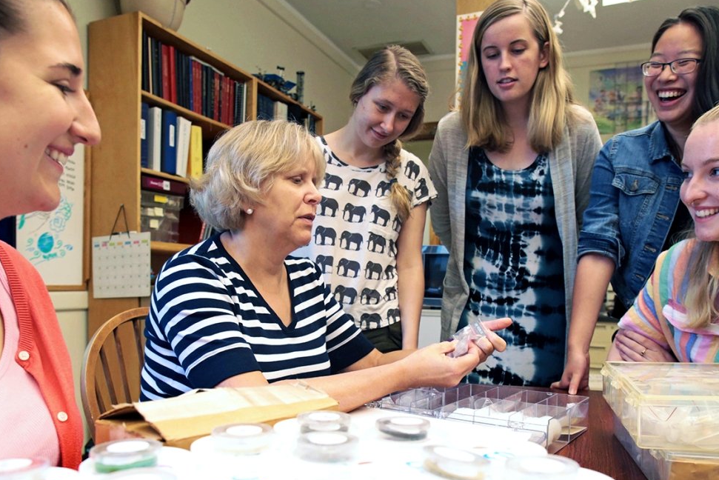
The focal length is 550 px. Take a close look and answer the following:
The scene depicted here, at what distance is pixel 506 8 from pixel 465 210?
57 centimetres

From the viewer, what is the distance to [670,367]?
0.89 m

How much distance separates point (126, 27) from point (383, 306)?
6.11 feet

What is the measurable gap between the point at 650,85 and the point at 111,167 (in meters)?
2.22

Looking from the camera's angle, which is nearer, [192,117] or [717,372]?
[717,372]

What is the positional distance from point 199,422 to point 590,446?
0.60 meters

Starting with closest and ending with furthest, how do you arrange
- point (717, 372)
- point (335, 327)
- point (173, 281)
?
1. point (717, 372)
2. point (173, 281)
3. point (335, 327)

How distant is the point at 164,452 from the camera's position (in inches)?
18.6

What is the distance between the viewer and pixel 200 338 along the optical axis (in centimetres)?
97

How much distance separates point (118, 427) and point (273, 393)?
0.58 ft

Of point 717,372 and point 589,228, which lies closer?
point 717,372

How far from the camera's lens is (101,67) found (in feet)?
8.53

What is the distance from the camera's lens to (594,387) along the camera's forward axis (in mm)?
1478

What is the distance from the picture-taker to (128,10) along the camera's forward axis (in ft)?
8.75

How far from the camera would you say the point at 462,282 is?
1.65 metres

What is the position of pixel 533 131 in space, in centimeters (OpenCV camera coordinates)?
(49, -31, 157)

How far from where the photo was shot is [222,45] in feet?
12.1

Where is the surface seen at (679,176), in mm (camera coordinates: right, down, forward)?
(840, -166, 1438)

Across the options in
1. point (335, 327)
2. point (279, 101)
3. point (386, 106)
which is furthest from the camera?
point (279, 101)

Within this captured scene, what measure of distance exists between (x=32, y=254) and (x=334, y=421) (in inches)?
92.8

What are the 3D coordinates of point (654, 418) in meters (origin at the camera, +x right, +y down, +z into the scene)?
(0.34, 0.20, 0.62)

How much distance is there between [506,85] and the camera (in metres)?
1.55

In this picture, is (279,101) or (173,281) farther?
(279,101)
